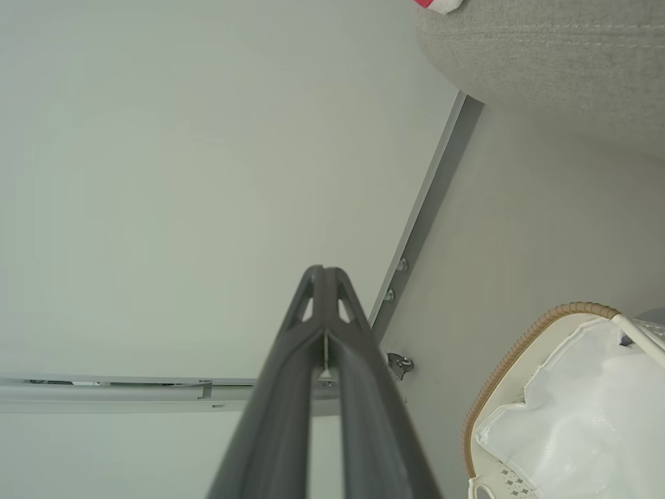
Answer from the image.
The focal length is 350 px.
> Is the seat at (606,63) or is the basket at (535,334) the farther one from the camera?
The basket.
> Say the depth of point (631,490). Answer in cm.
36.1cm.
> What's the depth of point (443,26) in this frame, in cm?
30.9cm.
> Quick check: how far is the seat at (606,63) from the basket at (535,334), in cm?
29.9cm.
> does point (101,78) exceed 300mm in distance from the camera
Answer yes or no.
Yes.
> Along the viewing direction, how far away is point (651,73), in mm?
164mm.
